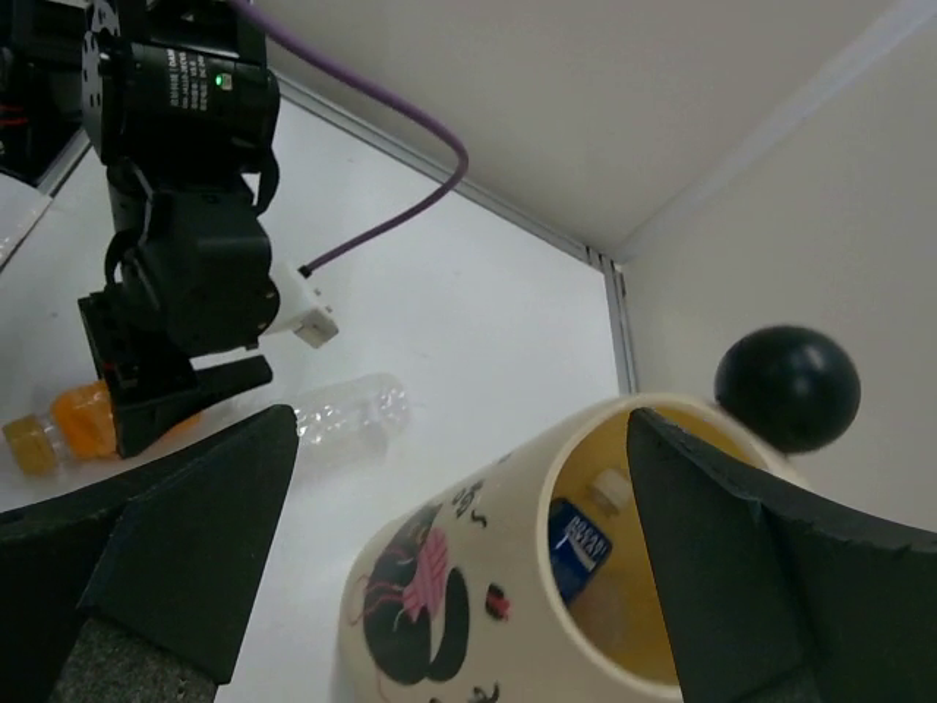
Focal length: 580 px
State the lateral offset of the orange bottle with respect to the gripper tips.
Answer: 27.8 cm left
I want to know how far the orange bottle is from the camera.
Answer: Around 39.8 cm
